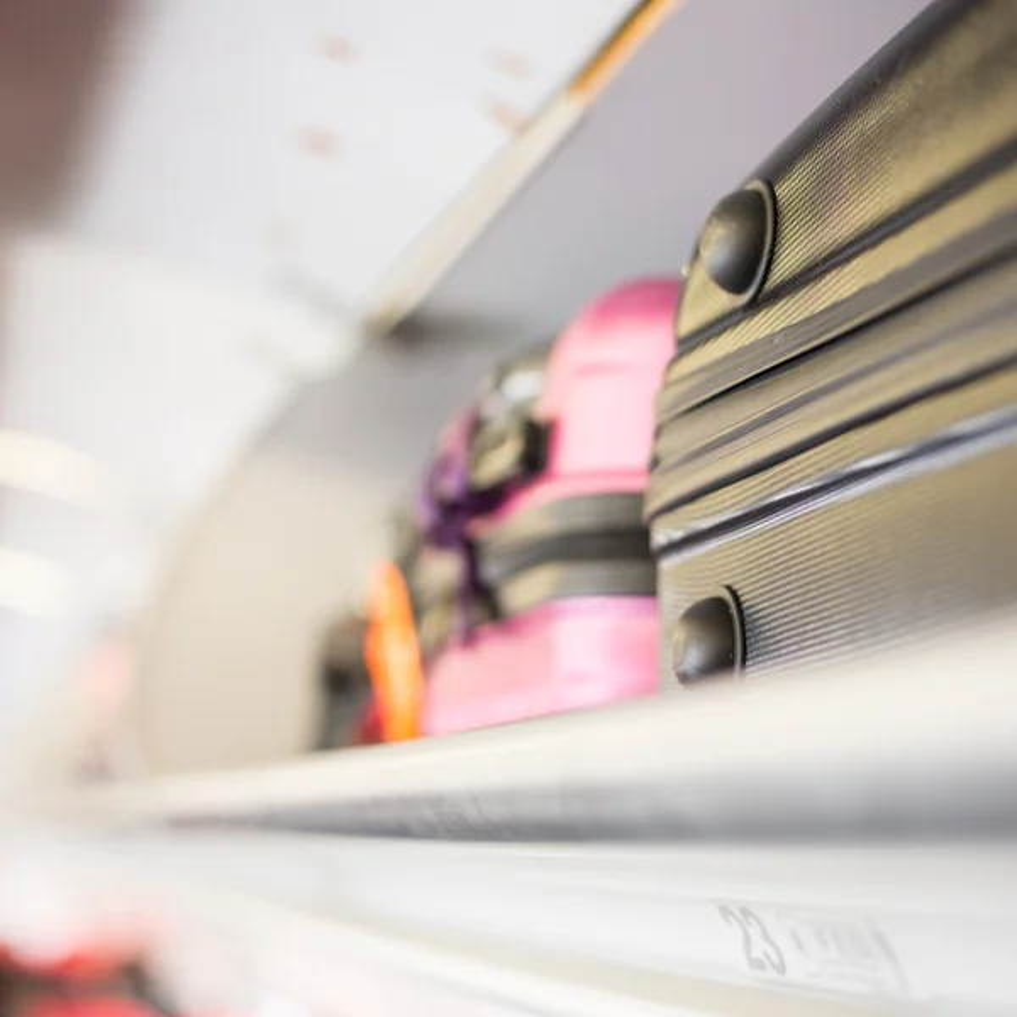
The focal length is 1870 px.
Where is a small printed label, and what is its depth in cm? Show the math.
Position in the image: (814, 948)
Edge pixels: (721, 919), (902, 973)
Size in pixels = sqrt((902 - 721)^2 + (973 - 919)^2) = 189 px
True size: about 6.9 cm
Depth = focal length * true size / size in pixels = 1870 * 6.9 / 189 = 68.3 cm
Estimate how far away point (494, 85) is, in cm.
111.4
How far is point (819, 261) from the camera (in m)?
0.728
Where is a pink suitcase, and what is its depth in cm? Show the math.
Position in the image: (548, 527)
Edge pixels: (497, 721), (616, 290)
Size in pixels = sqrt((616 - 497)^2 + (721 - 290)^2) = 447 px
True size: about 25.2 cm
Depth = focal length * true size / size in pixels = 1870 * 25.2 / 447 = 105.4 cm
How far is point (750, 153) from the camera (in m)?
1.069
